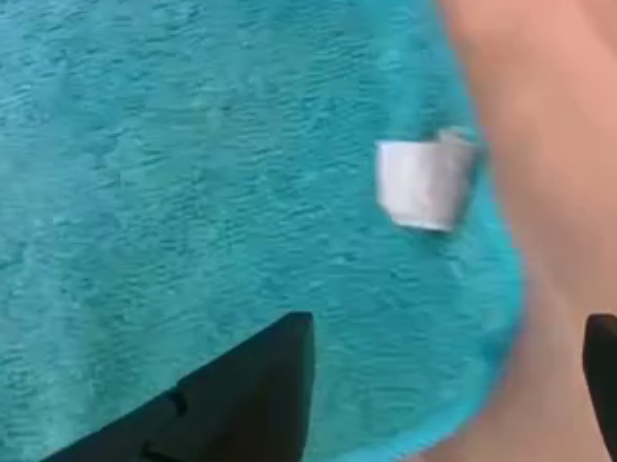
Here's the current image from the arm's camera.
(1) How far are the gripper fingertips from the white label?
A) 0.7 inches
B) 2.1 inches
C) 3.7 inches
D) 1.2 inches
Solution: B)
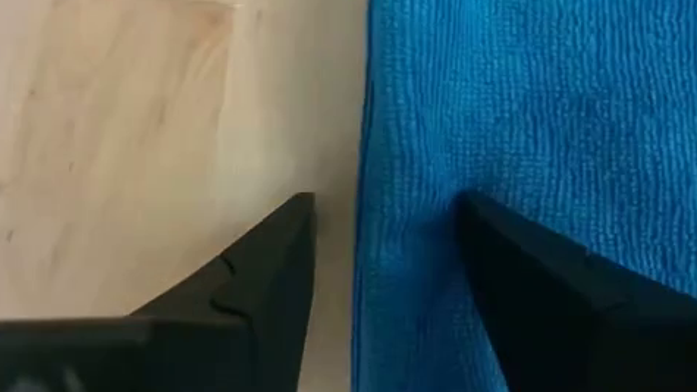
(2) How far are the gripper fingertips from the folded blue towel at (x=592, y=90)?
A) 1.9 inches
B) 3.4 inches
Solution: A)
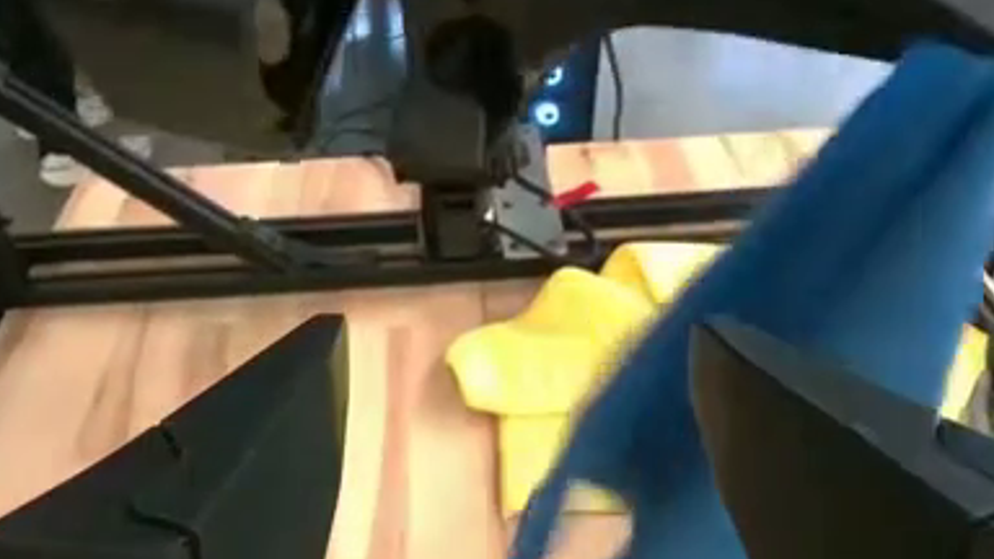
(3) How far are the gripper fingertips from the towel at (x=855, y=262)?
A) 0.9 inches
B) 1.4 inches
C) 2.1 inches
Solution: C)
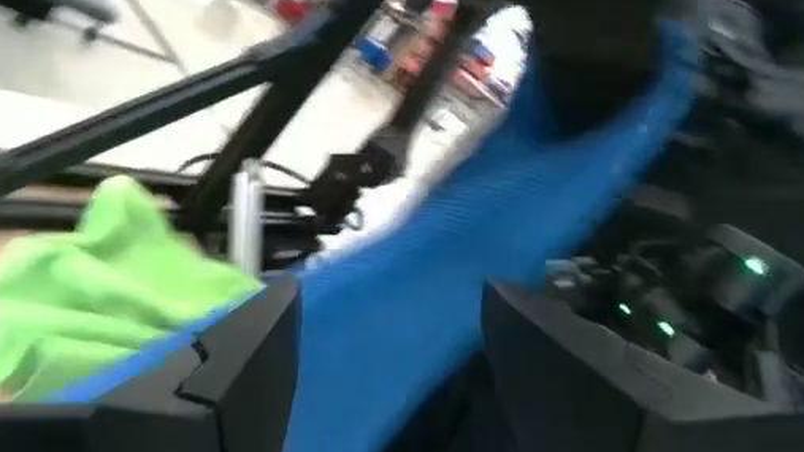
(4) How far are the gripper fingertips from the blue towel at (x=470, y=238)?
A) 1.1 inches
B) 2.2 inches
Solution: B)
